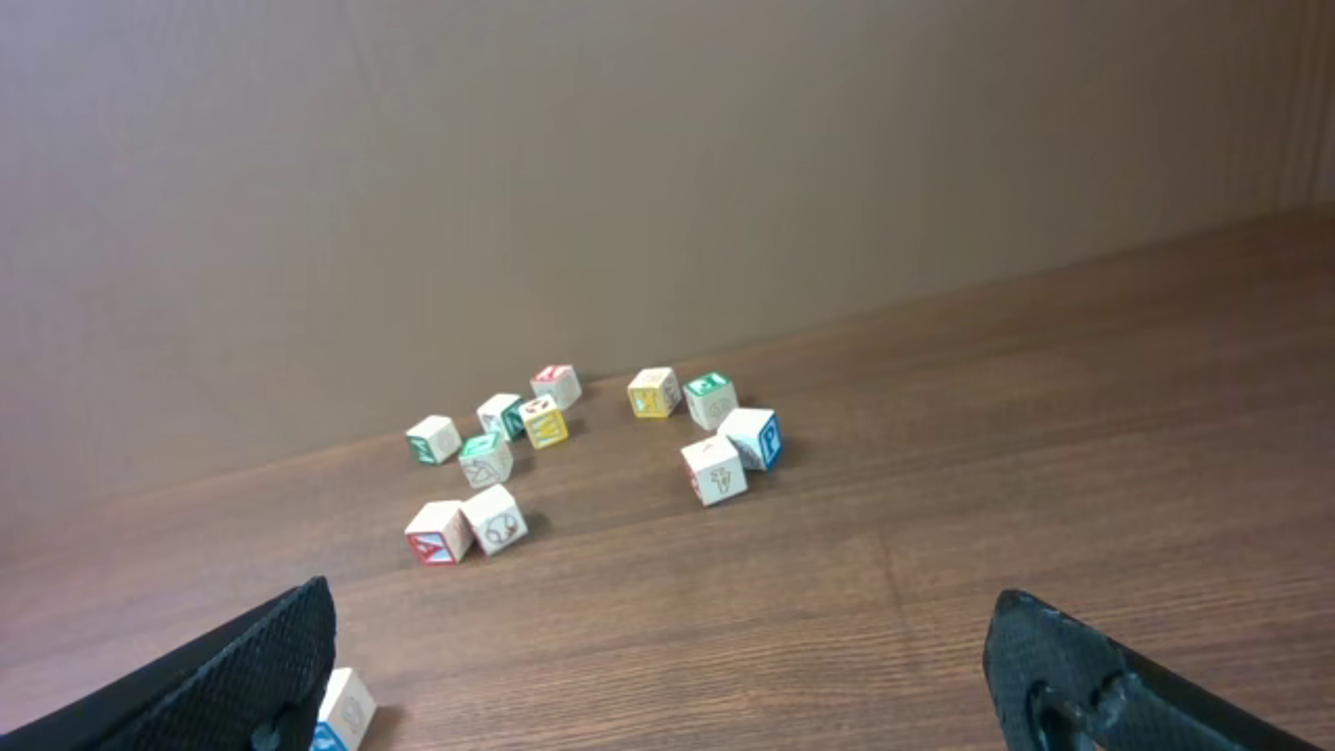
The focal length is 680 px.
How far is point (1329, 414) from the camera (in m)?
0.35
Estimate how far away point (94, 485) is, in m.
0.71
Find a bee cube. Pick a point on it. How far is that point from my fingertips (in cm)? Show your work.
Where the fingertips would meet: at (659, 622), depth ≈ 9.5 cm
Bee cube: at (712, 457), depth ≈ 42.4 cm
Ahead = object depth - fingertip depth = 42.4 - 9.5 = 32.9 cm
Right of the fingertips ≈ 3.2 cm
Down from the fingertips ≈ 1.8 cm
Straight-line distance = √(ahead² + right² + down²) = √(32.9² + 3.2² + 1.8²) = 33.1 cm
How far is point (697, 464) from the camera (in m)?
0.42
